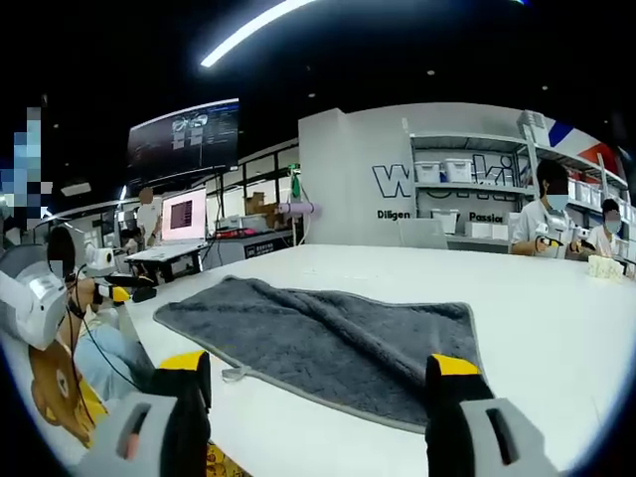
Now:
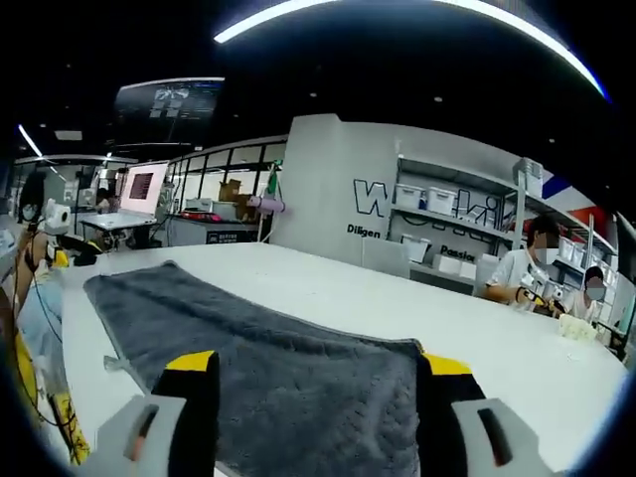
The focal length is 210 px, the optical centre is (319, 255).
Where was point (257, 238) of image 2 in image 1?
[293, 243]
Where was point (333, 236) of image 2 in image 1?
[365, 225]
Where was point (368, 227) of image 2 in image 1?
[397, 209]
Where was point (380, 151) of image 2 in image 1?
[389, 134]
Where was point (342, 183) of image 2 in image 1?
[362, 172]
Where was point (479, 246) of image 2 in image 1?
[504, 206]
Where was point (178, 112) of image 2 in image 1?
[202, 139]
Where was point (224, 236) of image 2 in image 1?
[261, 247]
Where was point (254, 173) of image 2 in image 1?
[273, 182]
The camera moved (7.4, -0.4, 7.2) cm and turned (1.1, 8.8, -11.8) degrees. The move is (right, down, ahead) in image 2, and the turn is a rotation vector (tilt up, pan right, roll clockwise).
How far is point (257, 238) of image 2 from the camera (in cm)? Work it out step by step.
Match in image 1: (293, 243)
Lens distortion: small
Without the rotation = (293, 243) rotated by (-1.1, -8.8, 11.8) degrees = (262, 238)
Parallax in x = 262 − 257 = 5 px, too small to triangulate
Depth by eye ≈ 278.7 cm
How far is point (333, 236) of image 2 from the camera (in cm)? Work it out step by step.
Match in image 1: (365, 225)
Lens distortion: small
Without the rotation = (365, 225) rotated by (-1.1, -8.8, 11.8) degrees = (337, 236)
Parallax in x = 337 − 333 = 4 px, too small to triangulate
Depth by eye ≈ 276.2 cm
